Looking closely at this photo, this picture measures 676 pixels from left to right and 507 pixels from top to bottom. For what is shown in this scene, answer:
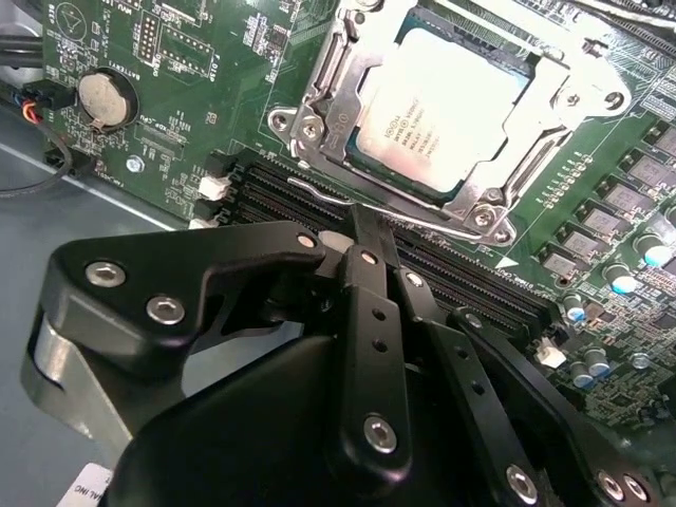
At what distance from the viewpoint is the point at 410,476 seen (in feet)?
0.22

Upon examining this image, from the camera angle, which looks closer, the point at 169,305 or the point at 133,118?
the point at 169,305

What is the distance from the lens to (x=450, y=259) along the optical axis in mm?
168

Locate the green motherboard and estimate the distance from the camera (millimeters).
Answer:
(169, 96), 161 millimeters

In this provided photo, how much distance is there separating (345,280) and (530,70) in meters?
0.09

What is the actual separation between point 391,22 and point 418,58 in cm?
1.3

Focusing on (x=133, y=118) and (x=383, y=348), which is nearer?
(x=383, y=348)

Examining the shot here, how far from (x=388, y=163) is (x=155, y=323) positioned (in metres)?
0.10

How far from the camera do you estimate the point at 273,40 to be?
0.14 metres

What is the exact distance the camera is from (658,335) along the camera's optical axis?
0.17 meters

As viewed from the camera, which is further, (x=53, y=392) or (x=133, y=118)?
(x=133, y=118)

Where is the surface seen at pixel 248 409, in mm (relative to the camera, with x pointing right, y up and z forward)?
(-14, -26, 67)

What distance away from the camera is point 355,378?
0.240 feet

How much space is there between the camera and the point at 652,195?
0.14 meters

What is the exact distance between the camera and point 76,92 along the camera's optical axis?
168 mm

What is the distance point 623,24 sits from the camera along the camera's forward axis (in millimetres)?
118

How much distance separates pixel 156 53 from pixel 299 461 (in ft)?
0.49

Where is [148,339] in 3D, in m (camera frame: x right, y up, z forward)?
(-0.030, -0.014, 0.066)
